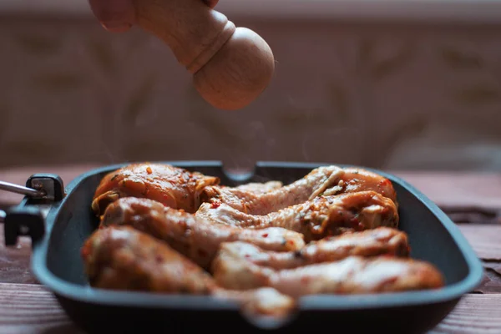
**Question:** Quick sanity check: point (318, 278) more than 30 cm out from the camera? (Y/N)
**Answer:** Y

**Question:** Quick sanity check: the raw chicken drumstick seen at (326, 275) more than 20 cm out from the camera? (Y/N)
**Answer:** Y

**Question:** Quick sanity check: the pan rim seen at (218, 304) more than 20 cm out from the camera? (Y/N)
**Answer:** Y

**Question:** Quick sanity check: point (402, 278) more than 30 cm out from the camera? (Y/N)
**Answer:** Y

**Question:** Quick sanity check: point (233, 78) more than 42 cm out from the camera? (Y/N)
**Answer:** Y

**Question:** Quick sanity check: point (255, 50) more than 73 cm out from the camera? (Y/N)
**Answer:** N

